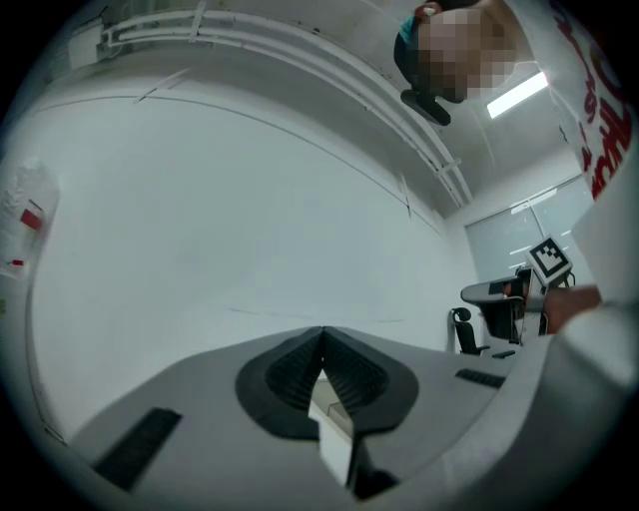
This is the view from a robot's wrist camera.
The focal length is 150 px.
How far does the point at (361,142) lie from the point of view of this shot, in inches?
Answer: The point at (361,142) sits about 55.4 in away.
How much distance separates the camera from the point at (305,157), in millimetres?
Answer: 813 mm, roughly.
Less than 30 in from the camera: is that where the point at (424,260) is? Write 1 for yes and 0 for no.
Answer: 0
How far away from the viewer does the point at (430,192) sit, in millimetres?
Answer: That's 2261 mm.
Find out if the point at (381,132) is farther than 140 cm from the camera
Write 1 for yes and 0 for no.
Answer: 1
